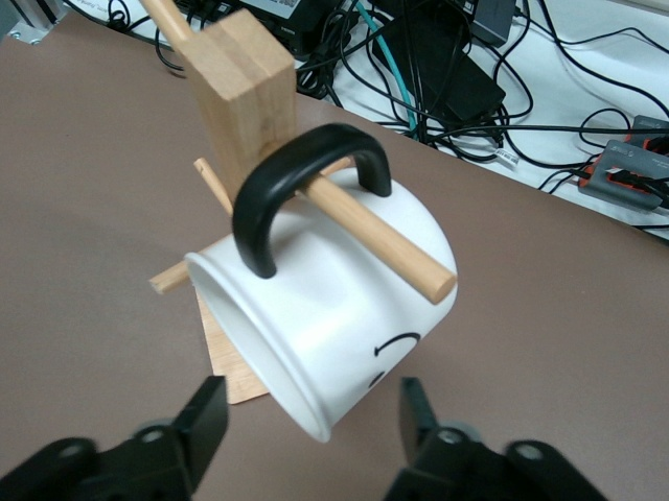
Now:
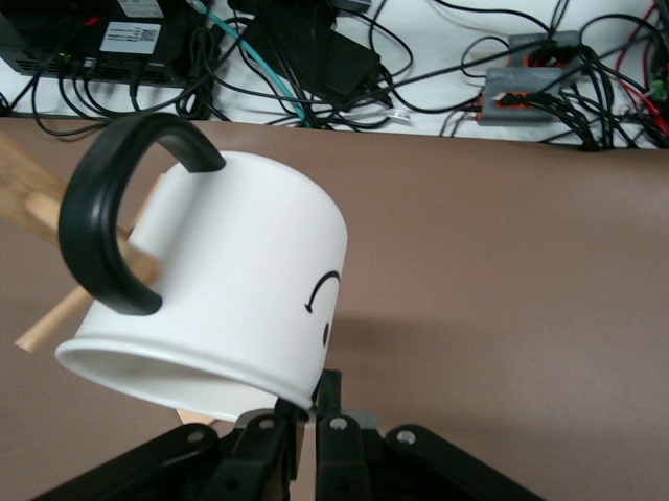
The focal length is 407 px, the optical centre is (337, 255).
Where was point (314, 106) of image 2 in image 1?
[428, 121]
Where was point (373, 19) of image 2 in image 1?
[503, 56]
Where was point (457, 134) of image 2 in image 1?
[556, 193]
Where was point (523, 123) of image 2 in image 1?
[623, 203]
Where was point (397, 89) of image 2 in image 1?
[510, 131]
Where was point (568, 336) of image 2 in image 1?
[617, 428]
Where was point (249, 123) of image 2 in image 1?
[360, 117]
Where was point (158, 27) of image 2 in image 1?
out of view
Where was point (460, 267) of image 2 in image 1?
[528, 325]
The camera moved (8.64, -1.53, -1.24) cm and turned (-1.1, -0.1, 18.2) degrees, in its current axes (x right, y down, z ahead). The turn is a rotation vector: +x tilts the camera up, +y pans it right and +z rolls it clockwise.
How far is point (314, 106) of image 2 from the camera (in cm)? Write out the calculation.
Match in image 1: (428, 121)
Lens distortion: small
Corrected for the turn = (428, 121) rotated by (1.1, 0.1, -18.2) degrees = (381, 90)
Disparity in x = 381 − 314 = 67 px
Pixels from centre = 381 − 337 = 44 px
Depth = (focal length × move right − pixels from centre × move ahead) ÷ disparity = (407 × 8.64 − 44 × (-1.24)) ÷ 67 = (3516.48 − (-54.56)) ÷ 67 = 3571.04 ÷ 67 = 53.3 cm
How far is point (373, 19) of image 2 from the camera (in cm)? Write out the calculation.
Match in image 1: (503, 56)
Lens distortion: small
Corrected for the turn = (503, 56) rotated by (1.1, 0.1, -18.2) degrees = (433, 4)
Disparity in x = 433 − 373 = 60 px
Pixels from centre = 433 − 337 = 96 px
Depth = (focal length × move right − pixels from centre × move ahead) ÷ disparity = (407 × 8.64 − 96 × (-1.24)) ÷ 60 = (3516.48 − (-119.04)) ÷ 60 = 3635.52 ÷ 60 = 60.6 cm
